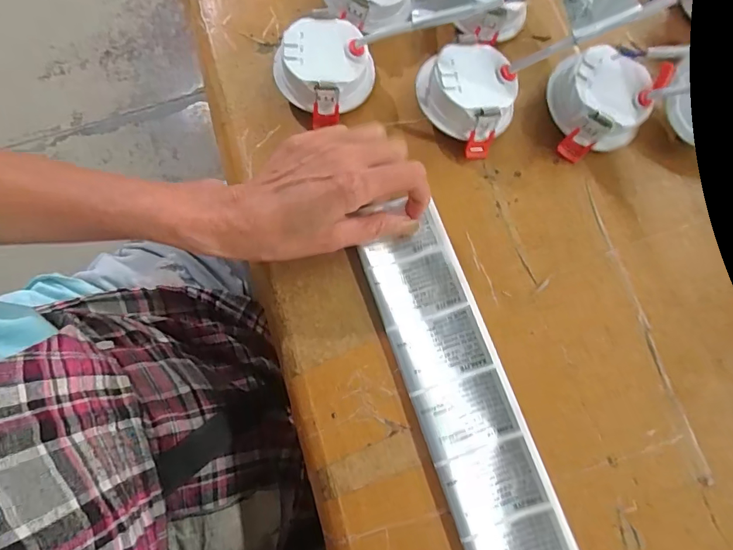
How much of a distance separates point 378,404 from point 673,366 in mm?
188

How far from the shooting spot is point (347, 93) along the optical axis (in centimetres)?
31.9

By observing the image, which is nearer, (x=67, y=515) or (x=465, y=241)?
(x=67, y=515)

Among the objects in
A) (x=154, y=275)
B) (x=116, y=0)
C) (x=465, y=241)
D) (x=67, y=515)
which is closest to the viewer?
(x=67, y=515)

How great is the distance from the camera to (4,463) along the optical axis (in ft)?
0.539

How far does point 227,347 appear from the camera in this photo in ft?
1.327

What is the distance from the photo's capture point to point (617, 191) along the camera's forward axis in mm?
316

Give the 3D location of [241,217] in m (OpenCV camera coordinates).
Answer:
(-0.073, -0.034, 0.265)

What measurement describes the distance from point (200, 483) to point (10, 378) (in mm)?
162

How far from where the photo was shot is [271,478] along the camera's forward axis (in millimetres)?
351

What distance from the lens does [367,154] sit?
27.5 cm

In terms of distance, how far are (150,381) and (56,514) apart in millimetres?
152

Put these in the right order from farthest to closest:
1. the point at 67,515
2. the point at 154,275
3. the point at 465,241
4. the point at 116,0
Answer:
the point at 116,0 > the point at 154,275 > the point at 465,241 > the point at 67,515

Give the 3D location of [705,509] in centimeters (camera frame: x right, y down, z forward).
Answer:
(20.0, 13.8, 26.6)

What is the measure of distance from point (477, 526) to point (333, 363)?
0.411 feet

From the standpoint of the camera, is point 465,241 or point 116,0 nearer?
point 465,241

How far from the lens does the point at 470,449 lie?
272mm

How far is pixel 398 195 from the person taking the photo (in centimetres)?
31.3

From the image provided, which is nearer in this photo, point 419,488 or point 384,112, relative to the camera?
point 419,488

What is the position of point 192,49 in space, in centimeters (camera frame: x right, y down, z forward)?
(-51.3, -66.6, 133.5)

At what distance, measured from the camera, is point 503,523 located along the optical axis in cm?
26.5

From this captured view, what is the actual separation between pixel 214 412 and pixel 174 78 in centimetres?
128.1

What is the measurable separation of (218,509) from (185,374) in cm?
9.5
